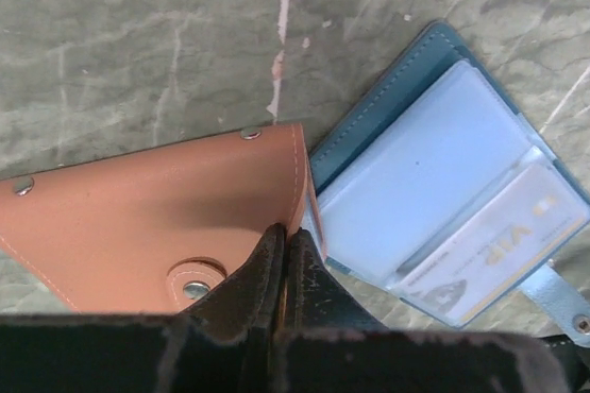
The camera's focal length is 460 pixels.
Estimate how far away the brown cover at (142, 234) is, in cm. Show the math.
Physical size ≈ 10.1 cm
Opposite edges: (16, 261), (304, 200)
Size in the image = √((304 - 16)² + (261 - 200)²) = 294 px
Depth = focal length · physical size / size in the image = 460 · 10.1 / 294 = 15.8 cm
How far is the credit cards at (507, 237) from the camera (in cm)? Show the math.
Physical size ≈ 9.3 cm
Opposite edges: (424, 309), (568, 185)
Size in the image = √((568 - 424)² + (309 - 185)²) = 190 px
Depth = focal length · physical size / size in the image = 460 · 9.3 / 190 = 22.5 cm
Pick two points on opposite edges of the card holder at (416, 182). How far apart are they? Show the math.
Physical size ≈ 9.9 cm
Opposite edges: (386, 290), (553, 153)
Size in the image = √((553 - 386)² + (290 - 153)²) = 216 px
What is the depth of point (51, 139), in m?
0.148
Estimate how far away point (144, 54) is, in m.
0.141
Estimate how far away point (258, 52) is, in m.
0.150
